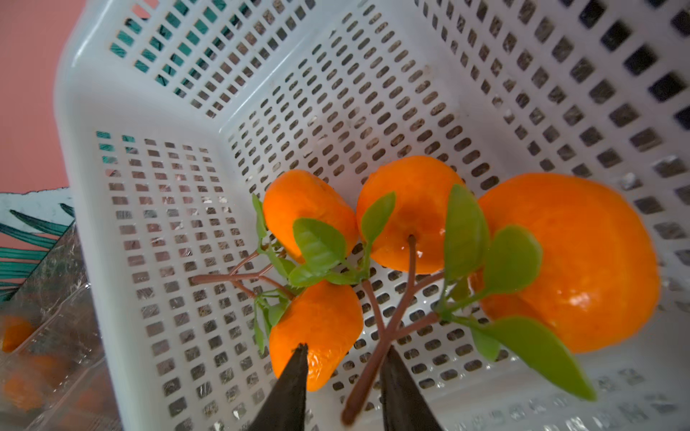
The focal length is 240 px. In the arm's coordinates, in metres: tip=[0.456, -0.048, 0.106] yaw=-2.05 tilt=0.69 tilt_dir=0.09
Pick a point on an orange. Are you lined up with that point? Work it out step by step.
Orange: pixel (322, 320)
Going straight down, the gripper lands at: (392, 309)
Gap right in the image ≈ -0.026 m
Gap up in the image ≈ 0.003 m
Image right, in the arm's axes = (cos(yaw), sin(yaw)) = (cos(-2.05), sin(-2.05)) = (-0.461, -0.887)
Image up, in the arm's axes = (-sin(yaw), cos(yaw)) = (0.887, -0.461)
Move = gap right · image right + gap up · image up = -0.026 · (-0.461, -0.887) + 0.003 · (0.887, -0.461) = (0.015, 0.022) m
Target = tip + move = (0.456, -0.048) + (0.015, 0.022) = (0.471, -0.026) m
Length of the move = √(0.015² + 0.022²) = 0.027 m
Lined up (within 0.02 m)? 0.027 ≥ 0.02, so no
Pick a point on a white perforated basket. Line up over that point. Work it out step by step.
White perforated basket: pixel (209, 94)
Going straight down, the gripper lands at: (392, 309)
Gap right in the image ≈ -0.152 m
Gap up in the image ≈ 0.166 m
Image right, in the arm's axes = (cos(yaw), sin(yaw)) = (cos(-2.05), sin(-2.05)) = (-0.461, -0.887)
Image up, in the arm's axes = (-sin(yaw), cos(yaw)) = (0.887, -0.461)
Move = gap right · image right + gap up · image up = -0.152 · (-0.461, -0.887) + 0.166 · (0.887, -0.461) = (0.217, 0.058) m
Target = tip + move = (0.456, -0.048) + (0.217, 0.058) = (0.673, 0.010) m
Length of the move = √(0.217² + 0.058²) = 0.225 m
Lined up before the move (within 0.02 m)? 0.225 ≥ 0.02, so no
